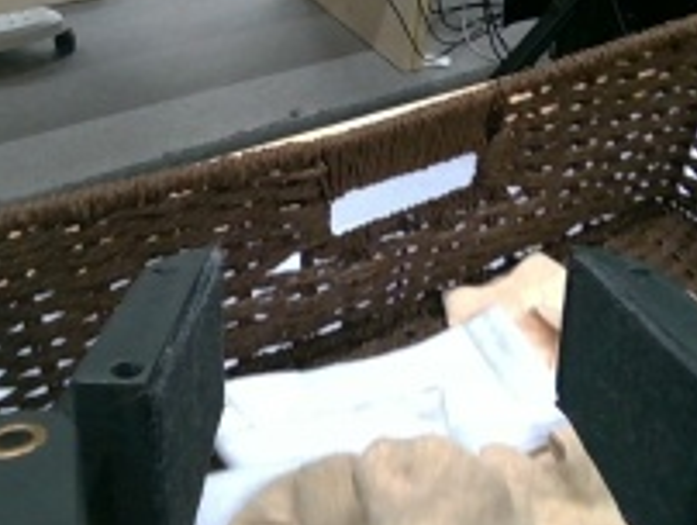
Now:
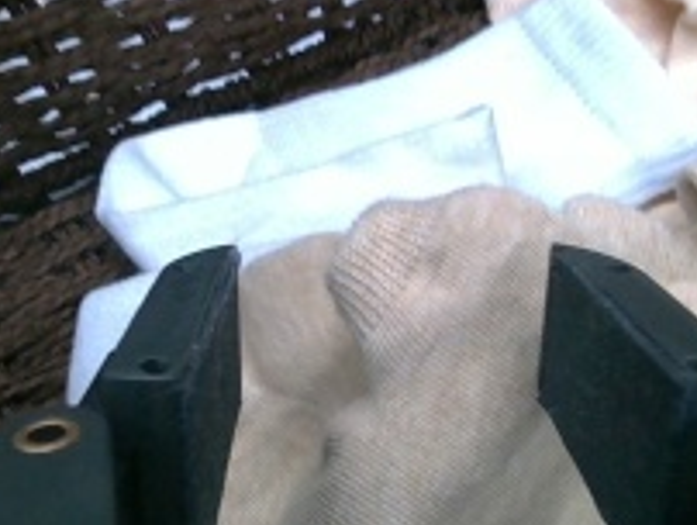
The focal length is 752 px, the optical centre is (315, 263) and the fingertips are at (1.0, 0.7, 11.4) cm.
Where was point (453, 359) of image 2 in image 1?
[413, 520]
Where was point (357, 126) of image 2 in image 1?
[362, 387]
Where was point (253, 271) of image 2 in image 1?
[305, 472]
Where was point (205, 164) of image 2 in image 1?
[266, 404]
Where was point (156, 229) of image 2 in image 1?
[239, 442]
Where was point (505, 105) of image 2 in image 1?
[453, 382]
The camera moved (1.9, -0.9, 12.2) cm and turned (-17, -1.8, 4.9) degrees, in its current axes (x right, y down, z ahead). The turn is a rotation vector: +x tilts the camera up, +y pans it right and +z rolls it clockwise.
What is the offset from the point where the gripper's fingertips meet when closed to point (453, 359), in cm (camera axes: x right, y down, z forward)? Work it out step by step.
Match in image 1: (413, 520)
Lens distortion: small
With the camera's turn undone = (413, 520) rotated by (17, 1.8, -4.9) degrees = (443, 279)
Disparity in y = 279 − 359 = -80 px
Pixels from centre = 279 − 263 = 16 px
Depth = (focal length × move down − pixels from centre × move ahead) / disparity = (752 × (-0.9) − 16 × 12.2) / (-80) = (-676.8 − 195.2) / (-80) = -872 / (-80) = 10.9 cm
Right of the camera = (x − centre x) × depth / focal length = (453 − 315) × 10.9 / 752 = 2.0 cm
Down from the camera = (y − centre y) × depth / focal length = (359 − 263) × 10.9 / 752 = 1.4 cm
Offset = (right, down, depth) − fingertips = (2.0, 1.4, 10.9) − (1.0, 0.7, 11.4) = (1.0, 0.7, -0.5) cm
Between the fingers? yes
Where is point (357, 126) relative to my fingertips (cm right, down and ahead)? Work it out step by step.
Match in image 1: (362, 387)
Lens distortion: small
With the camera's turn undone = (362, 387) rotated by (17, 1.8, -4.9) degrees = (387, 157)
Disparity in y = 157 − 126 = 31 px
Pixels from centre = 157 − 263 = -106 px
Depth = (focal length × move down − pixels from centre × move ahead) / disparity = (752 × (-0.9) − (-106) × 12.2) / 31 = (-676.8 − (-1293.2)) / 31 = 616.4 / 31 = 19.9 cm
Right of the camera = (x − centre x) × depth / focal length = (357 − 315) × 19.9 / 752 = 1.1 cm
Down from the camera = (y − centre y) × depth / focal length = (126 − 263) × 19.9 / 752 = -3.6 cm
Offset = (right, down, depth) − fingertips = (1.1, -3.6, 19.9) − (1.0, 0.7, 11.4) = (0.1, -4.3, 8.5) cm
Between the fingers? no
